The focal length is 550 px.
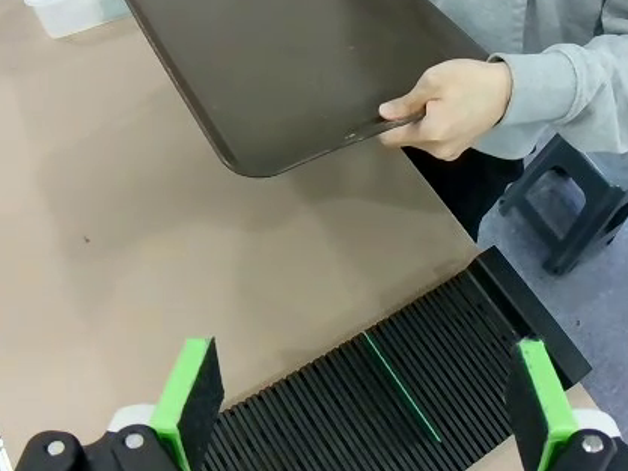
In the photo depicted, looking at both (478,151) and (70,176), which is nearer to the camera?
(70,176)

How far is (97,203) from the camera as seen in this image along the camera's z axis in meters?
0.645

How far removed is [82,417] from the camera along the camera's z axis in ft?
1.710

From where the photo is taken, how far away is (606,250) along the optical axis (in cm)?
159.9

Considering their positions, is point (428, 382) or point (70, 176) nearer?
point (428, 382)

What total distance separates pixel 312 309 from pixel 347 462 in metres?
0.173

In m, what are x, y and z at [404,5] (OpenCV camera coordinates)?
(0.102, -0.267, 0.579)

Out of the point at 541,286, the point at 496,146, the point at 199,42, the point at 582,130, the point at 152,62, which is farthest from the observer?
the point at 541,286

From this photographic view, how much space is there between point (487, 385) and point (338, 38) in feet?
1.317

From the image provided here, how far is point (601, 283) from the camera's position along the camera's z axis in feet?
5.057

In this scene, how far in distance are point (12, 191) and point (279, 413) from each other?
455 mm

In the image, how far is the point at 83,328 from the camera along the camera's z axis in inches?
22.38

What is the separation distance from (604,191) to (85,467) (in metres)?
1.422

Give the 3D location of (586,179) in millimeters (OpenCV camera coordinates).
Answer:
(728, -143, 1312)

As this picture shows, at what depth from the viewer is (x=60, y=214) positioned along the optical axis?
0.636 m

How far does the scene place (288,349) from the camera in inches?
22.38

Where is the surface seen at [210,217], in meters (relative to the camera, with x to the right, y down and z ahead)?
(-0.125, -0.021, 0.642)

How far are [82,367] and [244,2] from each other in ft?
1.451

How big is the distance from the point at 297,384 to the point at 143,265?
0.226 m

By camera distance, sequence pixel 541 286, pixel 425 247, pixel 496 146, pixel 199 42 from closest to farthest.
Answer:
pixel 199 42 → pixel 425 247 → pixel 496 146 → pixel 541 286

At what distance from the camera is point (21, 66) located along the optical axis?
0.754 meters

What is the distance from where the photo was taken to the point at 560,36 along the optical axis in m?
0.535

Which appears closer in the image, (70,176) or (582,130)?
(582,130)
